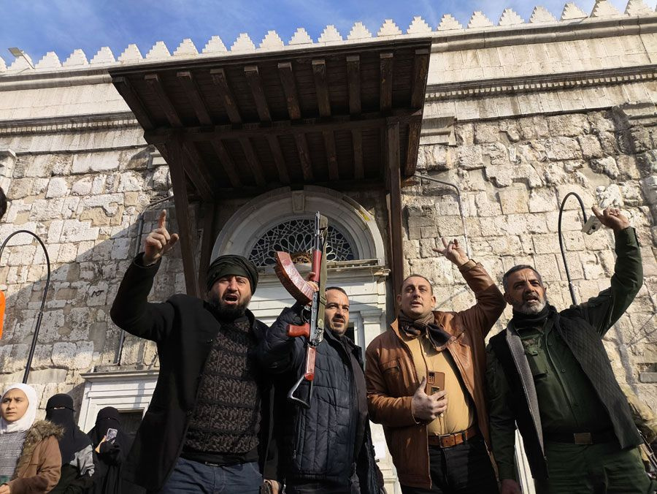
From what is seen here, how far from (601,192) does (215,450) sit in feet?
20.8

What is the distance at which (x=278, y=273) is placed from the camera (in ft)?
7.25

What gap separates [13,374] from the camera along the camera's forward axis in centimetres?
613

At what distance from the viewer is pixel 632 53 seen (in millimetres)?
7188

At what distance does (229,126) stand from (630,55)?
6.43 m

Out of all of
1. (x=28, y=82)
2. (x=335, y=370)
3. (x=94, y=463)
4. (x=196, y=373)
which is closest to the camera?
(x=196, y=373)

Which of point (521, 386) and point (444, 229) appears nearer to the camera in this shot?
point (521, 386)

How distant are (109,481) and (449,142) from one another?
601 centimetres

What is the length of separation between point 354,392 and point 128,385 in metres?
4.36

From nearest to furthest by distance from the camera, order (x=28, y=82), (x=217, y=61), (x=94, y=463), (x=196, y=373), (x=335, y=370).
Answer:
(x=196, y=373)
(x=335, y=370)
(x=94, y=463)
(x=217, y=61)
(x=28, y=82)

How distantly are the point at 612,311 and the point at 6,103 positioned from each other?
31.9ft

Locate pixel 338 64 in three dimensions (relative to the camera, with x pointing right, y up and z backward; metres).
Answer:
(0.11, 1.98, -4.92)

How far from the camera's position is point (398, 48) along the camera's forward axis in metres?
4.70

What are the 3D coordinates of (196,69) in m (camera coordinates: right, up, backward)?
(-1.42, 1.91, -4.86)

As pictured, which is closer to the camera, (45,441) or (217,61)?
(45,441)

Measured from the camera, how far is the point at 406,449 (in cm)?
239

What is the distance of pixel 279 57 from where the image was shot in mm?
4820

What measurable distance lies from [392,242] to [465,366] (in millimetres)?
3426

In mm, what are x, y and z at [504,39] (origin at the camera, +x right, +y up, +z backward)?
(2919, 3438, -7477)

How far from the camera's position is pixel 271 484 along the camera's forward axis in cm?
220

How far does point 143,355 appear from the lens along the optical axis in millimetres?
6004

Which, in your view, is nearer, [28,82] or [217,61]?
[217,61]

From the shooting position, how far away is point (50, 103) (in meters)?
8.06
